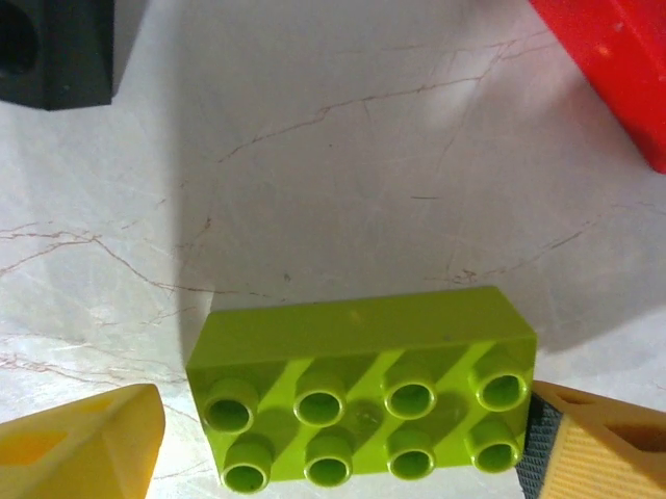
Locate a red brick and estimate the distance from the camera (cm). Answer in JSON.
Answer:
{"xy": [614, 73], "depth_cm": 6.5}

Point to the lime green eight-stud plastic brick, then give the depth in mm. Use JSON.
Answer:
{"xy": [364, 385], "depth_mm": 75}

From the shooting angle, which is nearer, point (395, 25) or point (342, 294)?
point (395, 25)

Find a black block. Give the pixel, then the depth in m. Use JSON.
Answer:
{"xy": [52, 47], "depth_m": 0.054}

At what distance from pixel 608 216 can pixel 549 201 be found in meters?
0.013

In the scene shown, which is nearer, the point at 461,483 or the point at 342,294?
the point at 342,294

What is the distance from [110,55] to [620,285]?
0.367ft

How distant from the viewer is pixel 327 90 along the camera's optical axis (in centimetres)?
7.3

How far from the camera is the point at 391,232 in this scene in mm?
84

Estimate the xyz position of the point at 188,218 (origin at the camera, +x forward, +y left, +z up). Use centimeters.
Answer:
(8.2, 2.8, 0.6)

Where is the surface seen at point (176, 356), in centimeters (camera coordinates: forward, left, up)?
(9.5, 3.5, -2.5)

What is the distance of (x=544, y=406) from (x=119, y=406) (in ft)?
0.267

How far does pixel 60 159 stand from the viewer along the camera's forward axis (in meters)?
0.077

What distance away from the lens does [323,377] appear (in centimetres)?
7.3

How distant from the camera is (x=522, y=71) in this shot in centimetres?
7.2

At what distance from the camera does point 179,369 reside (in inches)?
3.80

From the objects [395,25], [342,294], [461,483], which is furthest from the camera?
[461,483]

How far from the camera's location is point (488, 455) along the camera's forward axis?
0.081 metres

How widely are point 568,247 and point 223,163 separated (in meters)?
0.073

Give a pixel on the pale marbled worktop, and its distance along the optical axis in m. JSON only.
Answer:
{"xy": [343, 156], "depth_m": 0.078}

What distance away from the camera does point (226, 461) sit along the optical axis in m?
0.078
